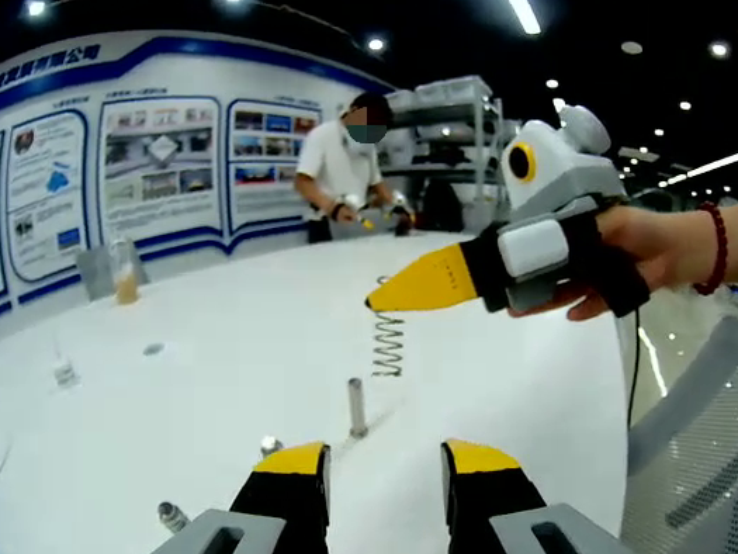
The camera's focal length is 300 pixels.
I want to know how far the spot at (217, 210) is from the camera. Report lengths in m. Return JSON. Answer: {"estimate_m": 2.046}
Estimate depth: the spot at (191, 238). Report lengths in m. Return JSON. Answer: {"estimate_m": 1.929}
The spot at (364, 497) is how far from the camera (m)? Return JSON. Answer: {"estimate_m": 0.173}
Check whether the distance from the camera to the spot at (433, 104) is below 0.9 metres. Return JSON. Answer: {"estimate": false}
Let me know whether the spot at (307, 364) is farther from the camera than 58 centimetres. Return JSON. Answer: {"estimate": false}
